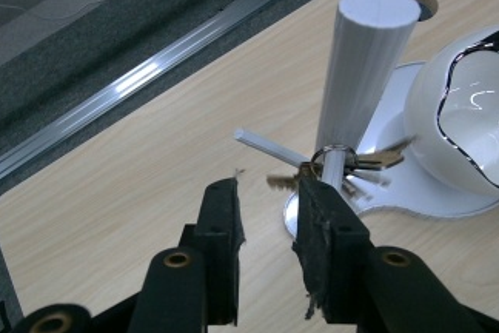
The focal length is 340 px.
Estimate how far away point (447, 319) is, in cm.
5.4
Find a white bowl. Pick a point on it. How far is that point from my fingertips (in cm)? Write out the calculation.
Where the fingertips would meet: at (270, 204), depth ≈ 11.4 cm
White bowl: at (487, 107), depth ≈ 31.2 cm
Ahead = object depth - fingertip depth = 31.2 - 11.4 = 19.8 cm
Right of the fingertips ≈ 22.1 cm
Down from the fingertips ≈ -7.8 cm
Straight-line distance = sqrt(ahead^2 + right^2 + down^2) = sqrt(19.8^2 + 22.1^2 + (-7.8)^2) = 30.7 cm
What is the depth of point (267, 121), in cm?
37.5
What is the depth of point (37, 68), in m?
1.273
